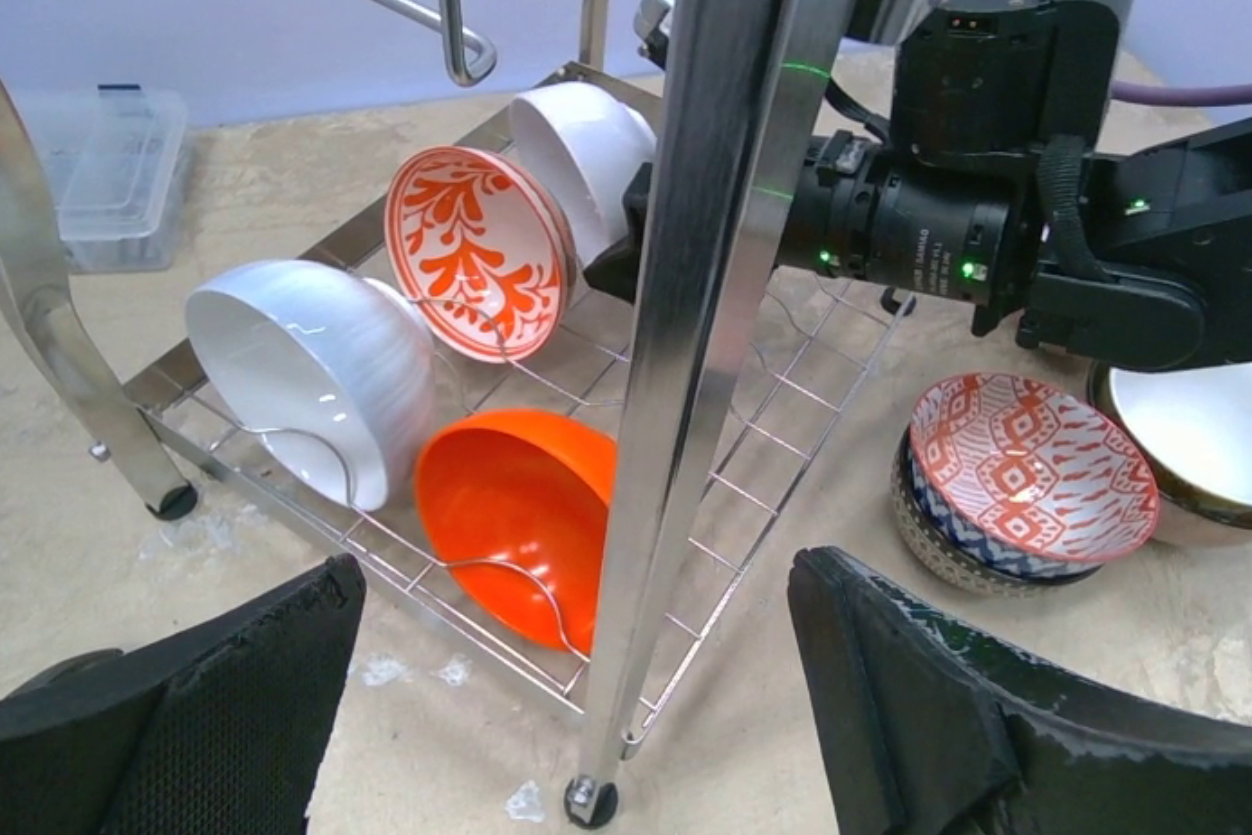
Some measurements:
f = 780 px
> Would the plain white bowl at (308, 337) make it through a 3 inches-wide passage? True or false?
false
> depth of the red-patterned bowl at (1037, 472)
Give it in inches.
16.4 inches
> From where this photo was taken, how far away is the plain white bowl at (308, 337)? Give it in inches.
11.5 inches
